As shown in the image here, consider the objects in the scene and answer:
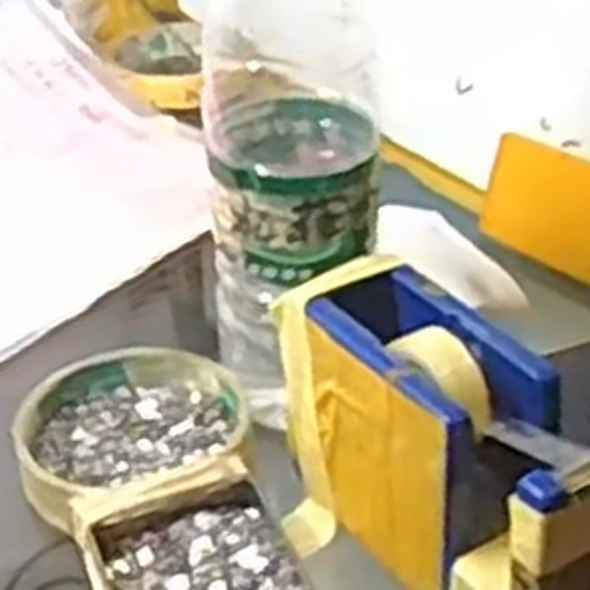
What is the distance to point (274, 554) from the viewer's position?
17.76 inches

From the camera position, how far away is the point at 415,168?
704 millimetres

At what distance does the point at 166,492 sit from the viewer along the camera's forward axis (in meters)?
0.467

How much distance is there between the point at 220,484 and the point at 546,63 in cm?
26.2

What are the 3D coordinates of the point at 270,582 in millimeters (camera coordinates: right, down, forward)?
(-7, 92, 440)

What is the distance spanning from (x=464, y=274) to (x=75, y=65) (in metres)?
0.309

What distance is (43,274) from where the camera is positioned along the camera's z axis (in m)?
0.624

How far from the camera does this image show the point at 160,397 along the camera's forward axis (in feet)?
1.743

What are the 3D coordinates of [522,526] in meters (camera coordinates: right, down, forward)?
(0.062, 0.063, 0.370)

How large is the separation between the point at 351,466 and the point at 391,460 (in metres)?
0.026

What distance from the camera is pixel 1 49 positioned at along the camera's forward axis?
2.510ft

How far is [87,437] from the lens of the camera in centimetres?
51.0

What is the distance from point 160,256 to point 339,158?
15.1 centimetres

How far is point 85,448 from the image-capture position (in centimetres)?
50.5

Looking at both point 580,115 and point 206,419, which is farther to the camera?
point 580,115

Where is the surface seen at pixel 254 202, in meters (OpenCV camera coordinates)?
(-0.014, -0.032, 0.466)

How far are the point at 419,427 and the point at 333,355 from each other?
43 millimetres

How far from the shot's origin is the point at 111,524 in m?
0.462

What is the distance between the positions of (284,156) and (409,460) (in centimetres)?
15.1
